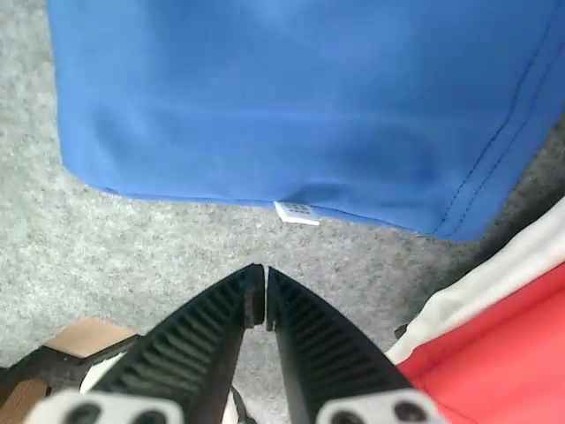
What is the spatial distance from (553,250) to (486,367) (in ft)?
0.161

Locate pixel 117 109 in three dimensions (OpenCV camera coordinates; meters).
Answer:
(-0.058, -0.035, 0.135)

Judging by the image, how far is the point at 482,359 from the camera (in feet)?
0.485

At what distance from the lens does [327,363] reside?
9.0 cm

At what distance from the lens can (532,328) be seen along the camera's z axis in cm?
13.9

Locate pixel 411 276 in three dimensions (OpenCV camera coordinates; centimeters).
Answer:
(6.2, 3.3, 20.5)

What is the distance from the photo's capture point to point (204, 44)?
0.420ft

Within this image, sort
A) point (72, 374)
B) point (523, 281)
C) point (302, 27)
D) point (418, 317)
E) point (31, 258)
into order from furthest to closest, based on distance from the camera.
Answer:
point (72, 374) > point (31, 258) > point (418, 317) > point (523, 281) > point (302, 27)

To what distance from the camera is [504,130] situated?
0.137 metres

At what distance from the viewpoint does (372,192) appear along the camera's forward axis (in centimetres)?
15.4

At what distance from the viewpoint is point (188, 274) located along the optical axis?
21.8 centimetres

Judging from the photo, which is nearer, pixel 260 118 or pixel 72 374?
pixel 260 118

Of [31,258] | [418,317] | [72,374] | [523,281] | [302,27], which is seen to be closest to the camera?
[302,27]

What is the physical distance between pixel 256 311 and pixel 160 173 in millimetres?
62

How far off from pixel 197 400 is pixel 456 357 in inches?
4.49

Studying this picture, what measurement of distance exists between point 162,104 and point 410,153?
88 millimetres

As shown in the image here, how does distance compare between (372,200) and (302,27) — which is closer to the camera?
(302,27)

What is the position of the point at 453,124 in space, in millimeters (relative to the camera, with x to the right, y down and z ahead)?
(56, -30, 138)

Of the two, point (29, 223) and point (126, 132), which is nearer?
point (126, 132)

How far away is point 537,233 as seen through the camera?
155 millimetres

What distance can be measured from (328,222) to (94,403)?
0.440ft

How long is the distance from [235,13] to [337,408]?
0.374 feet

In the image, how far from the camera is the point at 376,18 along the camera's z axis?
0.124 meters
